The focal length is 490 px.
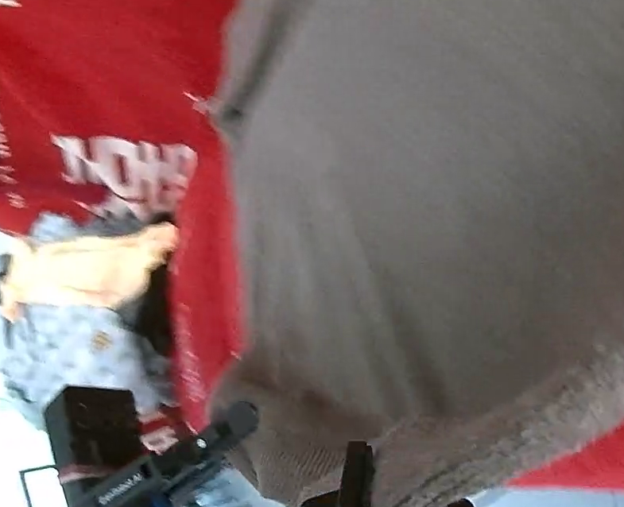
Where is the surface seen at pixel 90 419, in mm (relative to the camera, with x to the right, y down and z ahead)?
(-183, 124, 351)

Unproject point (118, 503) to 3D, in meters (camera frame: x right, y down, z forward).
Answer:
(-0.148, 0.174, 0.305)

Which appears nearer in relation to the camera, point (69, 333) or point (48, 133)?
point (48, 133)

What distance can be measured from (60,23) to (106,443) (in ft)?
1.75

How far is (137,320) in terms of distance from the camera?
3.551ft

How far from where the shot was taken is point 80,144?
0.79m

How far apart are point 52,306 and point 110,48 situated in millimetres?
697

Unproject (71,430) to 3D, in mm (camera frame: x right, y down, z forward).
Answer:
(-195, 130, 338)

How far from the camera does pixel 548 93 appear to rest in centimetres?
12.7

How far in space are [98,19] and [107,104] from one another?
186 millimetres

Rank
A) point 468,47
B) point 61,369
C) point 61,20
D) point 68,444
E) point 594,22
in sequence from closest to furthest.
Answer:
point 594,22 → point 468,47 → point 68,444 → point 61,20 → point 61,369

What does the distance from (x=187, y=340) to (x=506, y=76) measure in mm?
819

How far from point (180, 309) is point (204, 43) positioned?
1.627 ft

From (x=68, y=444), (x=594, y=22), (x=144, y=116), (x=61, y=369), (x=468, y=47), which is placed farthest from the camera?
(x=61, y=369)

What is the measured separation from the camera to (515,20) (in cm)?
13.6

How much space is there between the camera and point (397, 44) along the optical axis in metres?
0.18

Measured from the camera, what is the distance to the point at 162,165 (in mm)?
900

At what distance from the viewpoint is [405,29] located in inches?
7.02

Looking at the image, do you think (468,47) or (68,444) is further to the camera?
(68,444)

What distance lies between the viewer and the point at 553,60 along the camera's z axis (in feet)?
0.41

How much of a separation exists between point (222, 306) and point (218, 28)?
0.42 metres

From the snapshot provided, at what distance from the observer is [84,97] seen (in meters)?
0.70
